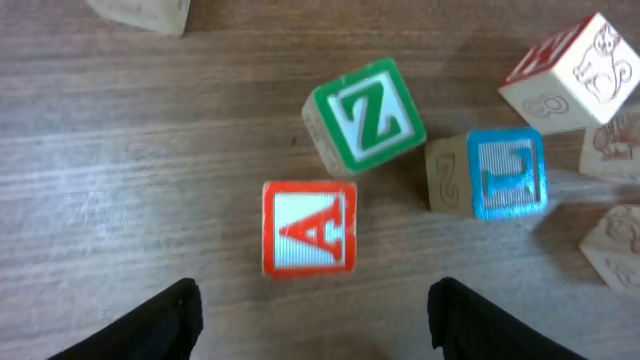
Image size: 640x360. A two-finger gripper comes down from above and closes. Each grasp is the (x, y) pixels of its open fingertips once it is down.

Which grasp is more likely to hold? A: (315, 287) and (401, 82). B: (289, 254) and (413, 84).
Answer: A

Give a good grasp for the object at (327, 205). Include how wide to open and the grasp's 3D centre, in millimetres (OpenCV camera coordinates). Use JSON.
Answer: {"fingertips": [[272, 140], [379, 201]], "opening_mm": 49, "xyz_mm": [2, -4, 127]}

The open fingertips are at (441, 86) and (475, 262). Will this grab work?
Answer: Yes

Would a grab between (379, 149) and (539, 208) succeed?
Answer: No

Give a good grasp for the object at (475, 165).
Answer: [[465, 92], [470, 253]]

